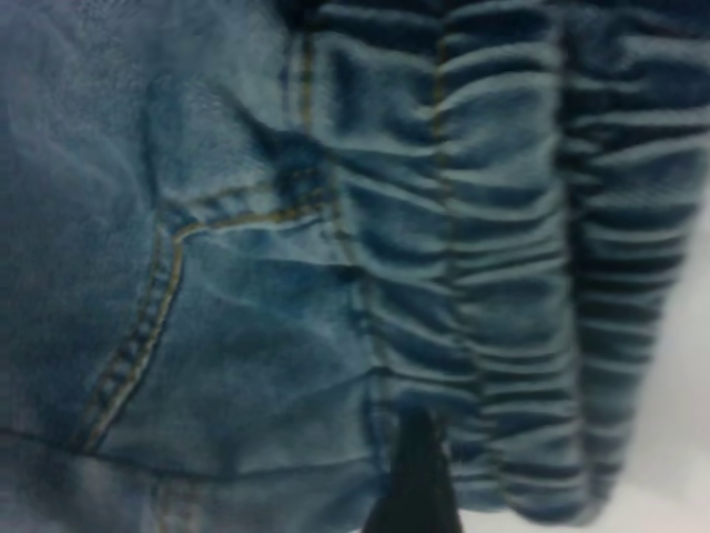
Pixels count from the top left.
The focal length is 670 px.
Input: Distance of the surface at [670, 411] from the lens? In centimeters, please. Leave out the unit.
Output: 16.1
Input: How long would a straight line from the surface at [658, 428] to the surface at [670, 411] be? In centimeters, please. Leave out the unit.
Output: 0.6
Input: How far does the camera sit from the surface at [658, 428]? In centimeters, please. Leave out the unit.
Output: 16.4
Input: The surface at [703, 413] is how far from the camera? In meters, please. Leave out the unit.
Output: 0.155
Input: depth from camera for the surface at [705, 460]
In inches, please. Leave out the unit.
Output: 6.3
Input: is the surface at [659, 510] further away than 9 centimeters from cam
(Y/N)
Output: Y
